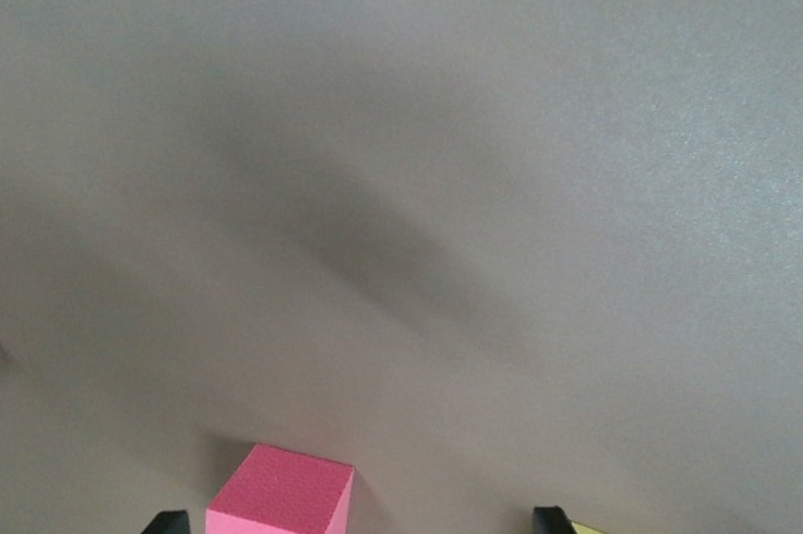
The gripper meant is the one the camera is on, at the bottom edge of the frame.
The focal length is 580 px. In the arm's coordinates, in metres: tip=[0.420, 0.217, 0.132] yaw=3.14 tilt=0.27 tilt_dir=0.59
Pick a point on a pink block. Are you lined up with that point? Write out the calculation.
Pink block: at (275, 524)
Where the gripper would land: (437, 354)
Offset right in the image ≈ -0.067 m
Offset up in the image ≈ -0.068 m
Image right, in the arm's axes = (cos(yaw), sin(yaw)) = (cos(3.14), sin(3.14)) = (-1.000, 0.002)
Image up, in the arm's axes = (-sin(yaw), cos(yaw)) = (-0.002, -1.000)
Move = offset right × image right + offset up × image up = -0.067 × (-1.000, 0.002) + (-0.068) × (-0.002, -1.000) = (0.067, 0.068) m
New position = tip + move = (0.420, 0.217) + (0.067, 0.068) = (0.487, 0.285) m
Distance to move = √(0.067² + 0.068²) = 0.095 m
Lined up (within 0.02 m)? 0.095 ≥ 0.02, so no
